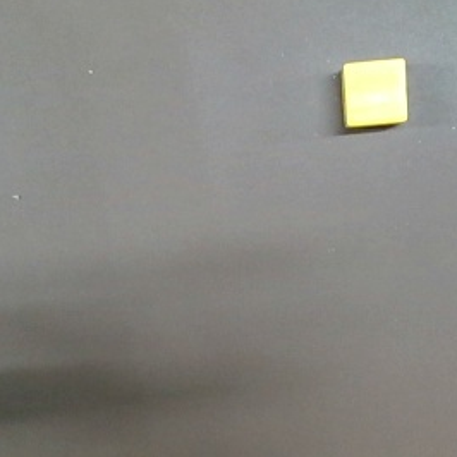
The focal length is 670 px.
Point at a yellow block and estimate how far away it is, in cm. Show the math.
Pixel: (373, 85)
Edge pixels: (372, 61), (377, 126)
Size in pixels = √((377 − 372)² + (126 − 61)²) = 65 px
Physical size ≈ 5.2 cm
Depth = focal length × physical size ÷ size in pixels = 670 × 5.2 ÷ 65 = 53.6 cm
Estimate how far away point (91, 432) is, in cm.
66.9
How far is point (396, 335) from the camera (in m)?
0.632
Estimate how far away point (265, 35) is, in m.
0.565
